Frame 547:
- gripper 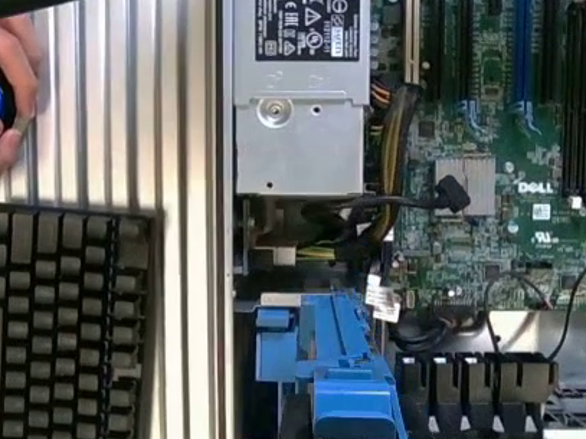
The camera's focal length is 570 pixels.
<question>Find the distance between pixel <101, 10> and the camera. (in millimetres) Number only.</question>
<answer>453</answer>
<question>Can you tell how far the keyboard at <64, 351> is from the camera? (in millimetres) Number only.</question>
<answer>430</answer>
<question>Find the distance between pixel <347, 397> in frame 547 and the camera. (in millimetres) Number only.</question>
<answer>118</answer>
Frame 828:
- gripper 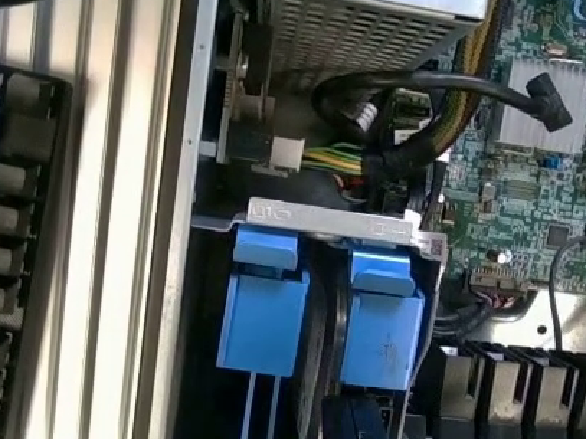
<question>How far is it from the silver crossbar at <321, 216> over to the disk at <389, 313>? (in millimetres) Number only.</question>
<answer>32</answer>
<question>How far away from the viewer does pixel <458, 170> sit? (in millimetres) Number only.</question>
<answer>293</answer>
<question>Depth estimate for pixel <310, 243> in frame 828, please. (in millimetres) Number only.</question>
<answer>160</answer>
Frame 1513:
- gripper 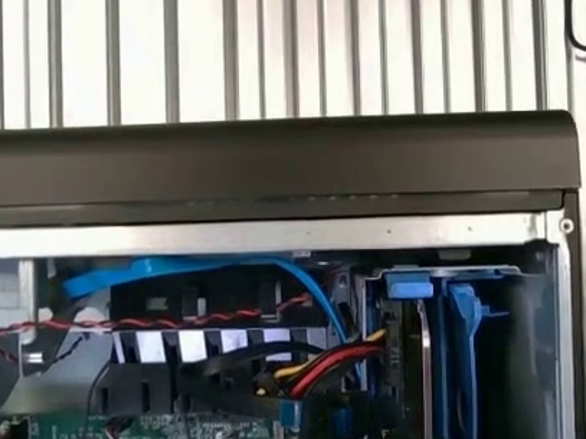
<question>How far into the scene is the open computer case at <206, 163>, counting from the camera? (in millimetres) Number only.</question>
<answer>203</answer>
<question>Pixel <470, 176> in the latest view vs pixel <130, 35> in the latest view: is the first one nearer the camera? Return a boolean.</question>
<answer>True</answer>
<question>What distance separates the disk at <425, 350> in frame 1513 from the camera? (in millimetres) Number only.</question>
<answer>215</answer>
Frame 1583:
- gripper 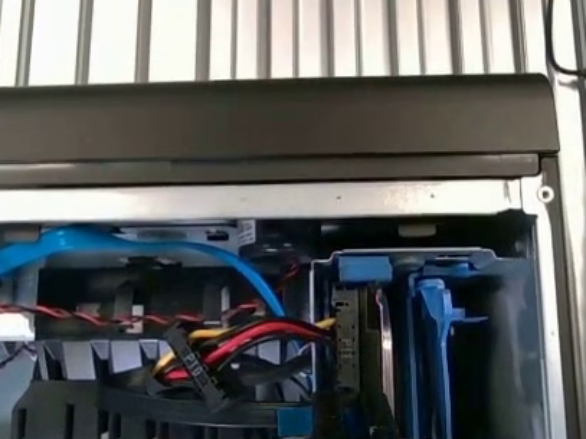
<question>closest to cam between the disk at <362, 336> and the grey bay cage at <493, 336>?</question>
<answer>disk</answer>
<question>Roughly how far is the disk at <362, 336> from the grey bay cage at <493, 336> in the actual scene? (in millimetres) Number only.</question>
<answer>60</answer>
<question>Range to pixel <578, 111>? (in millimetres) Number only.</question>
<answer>352</answer>
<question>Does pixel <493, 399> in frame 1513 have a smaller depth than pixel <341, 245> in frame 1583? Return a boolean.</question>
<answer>False</answer>
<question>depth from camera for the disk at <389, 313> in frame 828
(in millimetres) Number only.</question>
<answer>153</answer>
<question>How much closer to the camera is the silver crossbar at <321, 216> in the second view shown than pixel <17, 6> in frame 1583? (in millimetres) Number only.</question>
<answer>246</answer>
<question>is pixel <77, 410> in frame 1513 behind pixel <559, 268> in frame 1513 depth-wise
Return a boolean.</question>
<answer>True</answer>
